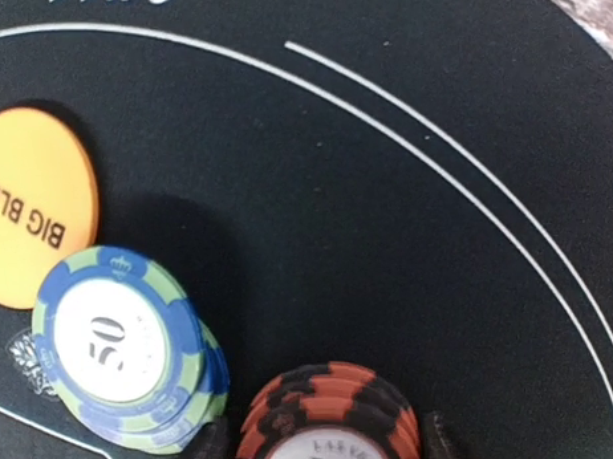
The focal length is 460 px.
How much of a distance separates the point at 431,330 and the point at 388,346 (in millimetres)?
10

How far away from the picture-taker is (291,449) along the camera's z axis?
0.080 meters

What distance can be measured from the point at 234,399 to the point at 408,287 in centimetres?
4.6

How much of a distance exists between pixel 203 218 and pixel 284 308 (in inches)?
1.02

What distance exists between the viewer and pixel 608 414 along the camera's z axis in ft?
0.306

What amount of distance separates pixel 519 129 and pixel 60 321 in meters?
0.107

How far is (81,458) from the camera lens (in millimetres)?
102

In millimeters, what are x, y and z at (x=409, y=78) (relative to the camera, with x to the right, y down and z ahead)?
(22, -33, 93)

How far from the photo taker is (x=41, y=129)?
0.315 feet

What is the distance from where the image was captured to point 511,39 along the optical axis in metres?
0.091

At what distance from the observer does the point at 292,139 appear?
95 millimetres

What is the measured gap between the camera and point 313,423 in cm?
8.1

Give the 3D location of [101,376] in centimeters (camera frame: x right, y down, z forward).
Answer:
(-4.3, 3.1, 8.5)

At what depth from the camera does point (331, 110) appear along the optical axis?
0.309 feet

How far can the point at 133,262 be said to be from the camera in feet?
0.276

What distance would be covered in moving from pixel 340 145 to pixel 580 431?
0.308 ft

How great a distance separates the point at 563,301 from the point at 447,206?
0.120 ft

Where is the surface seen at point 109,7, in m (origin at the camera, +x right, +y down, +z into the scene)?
(-0.049, -0.054, 0.096)
